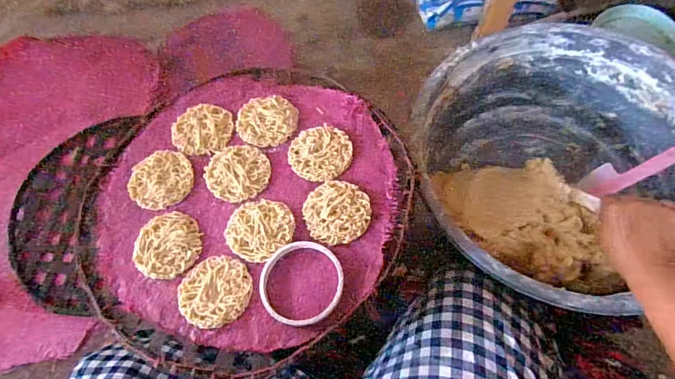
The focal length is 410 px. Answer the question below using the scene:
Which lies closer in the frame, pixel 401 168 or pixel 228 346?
pixel 228 346

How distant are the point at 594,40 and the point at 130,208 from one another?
691 millimetres

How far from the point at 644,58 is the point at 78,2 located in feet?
3.667

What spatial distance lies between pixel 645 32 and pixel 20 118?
1306 mm

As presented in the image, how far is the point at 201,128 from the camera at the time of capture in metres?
0.532

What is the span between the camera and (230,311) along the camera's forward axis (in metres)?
0.432

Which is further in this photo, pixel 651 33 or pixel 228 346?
pixel 651 33

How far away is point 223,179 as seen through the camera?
0.499 metres

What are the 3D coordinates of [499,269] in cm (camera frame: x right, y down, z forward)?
(18.7, 9.3, 47.5)

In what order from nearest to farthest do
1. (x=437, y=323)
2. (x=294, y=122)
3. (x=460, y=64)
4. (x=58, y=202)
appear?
(x=437, y=323), (x=294, y=122), (x=460, y=64), (x=58, y=202)

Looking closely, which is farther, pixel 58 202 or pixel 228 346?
pixel 58 202

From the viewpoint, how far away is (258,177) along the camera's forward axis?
501 millimetres

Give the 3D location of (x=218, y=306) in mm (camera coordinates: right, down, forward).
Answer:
(-126, 123, 435)

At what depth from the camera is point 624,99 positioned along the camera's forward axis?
25.44 inches

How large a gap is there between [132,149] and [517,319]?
1.708 feet

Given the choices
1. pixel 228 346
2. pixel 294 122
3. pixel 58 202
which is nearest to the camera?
pixel 228 346

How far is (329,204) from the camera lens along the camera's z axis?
1.548 ft

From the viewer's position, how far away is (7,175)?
82.8cm

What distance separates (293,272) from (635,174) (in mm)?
479

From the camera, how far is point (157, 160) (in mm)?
514

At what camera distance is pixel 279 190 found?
495 millimetres

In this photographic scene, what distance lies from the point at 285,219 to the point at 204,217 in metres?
0.099

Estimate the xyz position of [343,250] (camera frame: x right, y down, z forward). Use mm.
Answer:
(7, 67, 455)
